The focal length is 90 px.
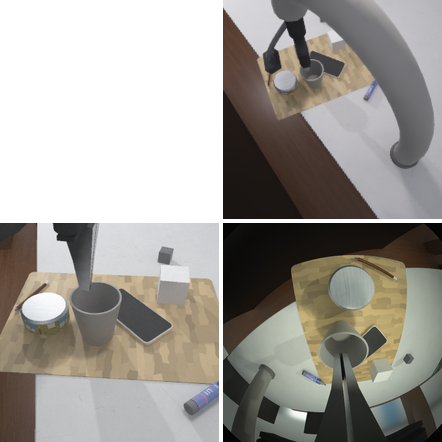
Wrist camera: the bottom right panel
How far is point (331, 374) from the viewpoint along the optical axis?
0.950 feet

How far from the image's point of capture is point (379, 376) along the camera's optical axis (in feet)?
0.69

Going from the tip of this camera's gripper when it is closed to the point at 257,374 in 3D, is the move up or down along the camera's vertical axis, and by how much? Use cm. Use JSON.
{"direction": "down", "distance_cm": 14.8}

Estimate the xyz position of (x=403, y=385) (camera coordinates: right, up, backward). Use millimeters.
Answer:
(459, -345, -372)

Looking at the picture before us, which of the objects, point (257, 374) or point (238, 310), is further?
point (238, 310)

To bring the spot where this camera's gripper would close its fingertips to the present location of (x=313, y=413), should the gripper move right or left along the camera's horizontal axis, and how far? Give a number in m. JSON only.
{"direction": "left", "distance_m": 0.261}

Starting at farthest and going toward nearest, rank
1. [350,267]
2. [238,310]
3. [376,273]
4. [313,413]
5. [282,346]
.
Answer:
[313,413] > [238,310] > [282,346] > [376,273] > [350,267]

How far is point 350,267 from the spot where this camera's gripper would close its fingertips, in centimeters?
14.2

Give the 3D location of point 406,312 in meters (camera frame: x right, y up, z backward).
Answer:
(0.204, 0.054, -0.180)

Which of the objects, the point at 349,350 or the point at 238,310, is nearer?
the point at 349,350

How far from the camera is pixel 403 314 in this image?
0.595 feet

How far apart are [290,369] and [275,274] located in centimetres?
69.1

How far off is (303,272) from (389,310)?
21.6cm

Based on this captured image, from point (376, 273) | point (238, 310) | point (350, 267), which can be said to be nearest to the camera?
point (350, 267)

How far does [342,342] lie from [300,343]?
0.386ft

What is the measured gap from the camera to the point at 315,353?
0.25 meters

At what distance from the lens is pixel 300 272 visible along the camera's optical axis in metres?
0.15

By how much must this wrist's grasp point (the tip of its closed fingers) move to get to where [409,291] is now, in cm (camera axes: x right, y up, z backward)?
(19.1, 14.1, -3.7)

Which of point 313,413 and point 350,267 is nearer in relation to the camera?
point 350,267

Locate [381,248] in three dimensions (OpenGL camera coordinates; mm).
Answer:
(525, 909, -537)

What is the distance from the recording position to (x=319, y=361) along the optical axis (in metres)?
0.26

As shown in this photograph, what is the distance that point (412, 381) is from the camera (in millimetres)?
369

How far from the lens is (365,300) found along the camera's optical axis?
0.14 metres

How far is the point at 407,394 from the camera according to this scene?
80.8 centimetres

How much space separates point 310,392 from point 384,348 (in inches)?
15.94

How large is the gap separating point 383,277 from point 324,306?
0.15m

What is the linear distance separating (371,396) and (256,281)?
109.3 cm
